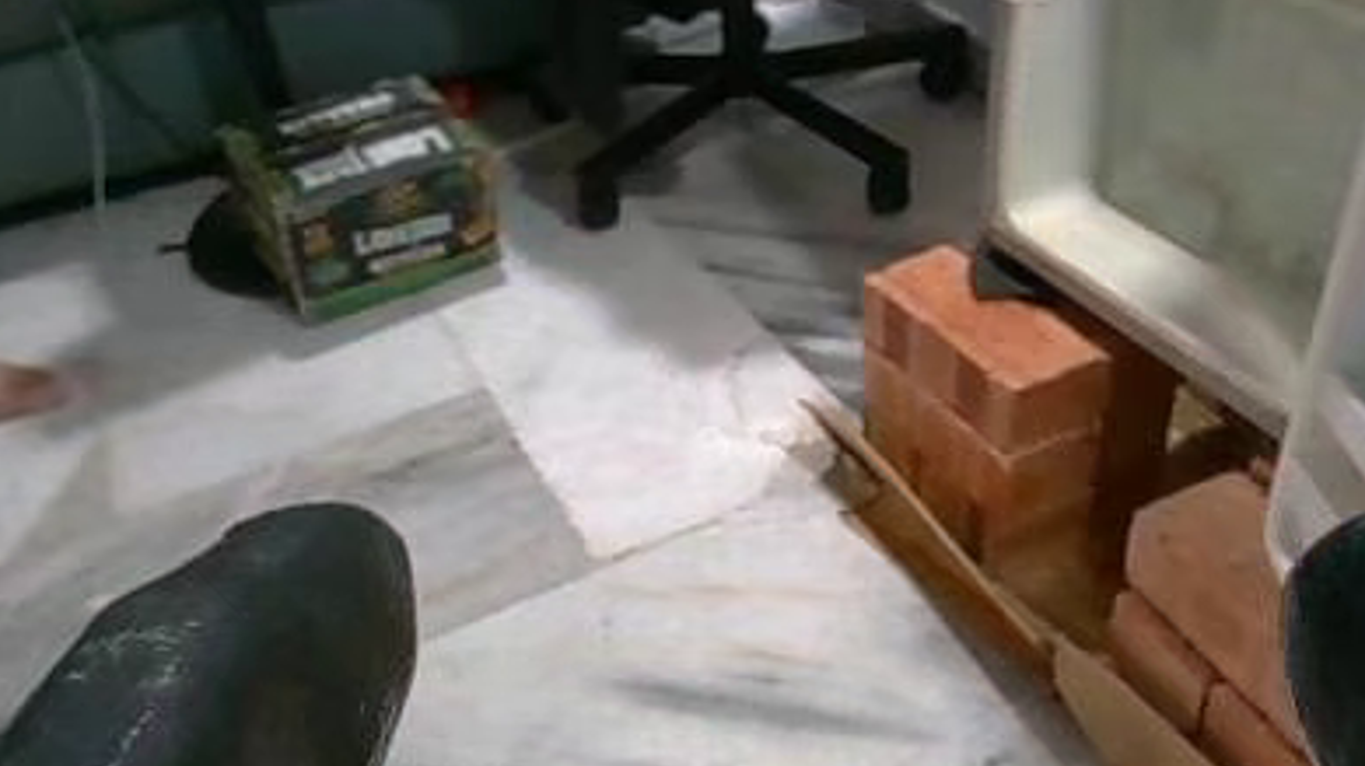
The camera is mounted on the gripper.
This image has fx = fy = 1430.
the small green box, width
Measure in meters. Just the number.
0.24

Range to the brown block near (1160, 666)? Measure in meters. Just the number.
0.93

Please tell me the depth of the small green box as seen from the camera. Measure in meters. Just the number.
1.41

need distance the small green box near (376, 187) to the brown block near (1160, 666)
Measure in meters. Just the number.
0.91

